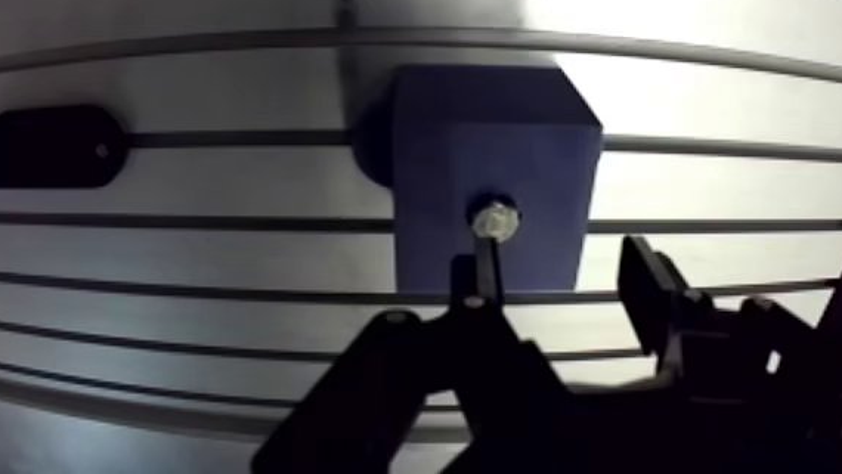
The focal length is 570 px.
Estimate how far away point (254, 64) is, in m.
0.246
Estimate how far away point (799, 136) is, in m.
0.279
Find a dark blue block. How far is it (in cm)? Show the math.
Pixel: (497, 129)
Edges: (393, 180), (593, 180)
Apparent span = 593 - 393 = 200 px
Actual span ≈ 7.3 cm
Distance from the camera = focal length · actual span / apparent span = 570 · 7.3 / 200 = 20.8 cm
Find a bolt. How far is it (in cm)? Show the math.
Pixel: (497, 219)
Edges: (476, 214), (516, 230)
Apparent span = √((516 - 476)² + (230 - 214)²) = 43 px
Actual span ≈ 1.7 cm
Distance from the camera = focal length · actual span / apparent span = 570 · 1.7 / 43 = 22.5 cm
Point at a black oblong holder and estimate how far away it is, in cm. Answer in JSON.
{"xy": [55, 146], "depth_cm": 24.4}
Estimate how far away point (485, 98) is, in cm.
21.5
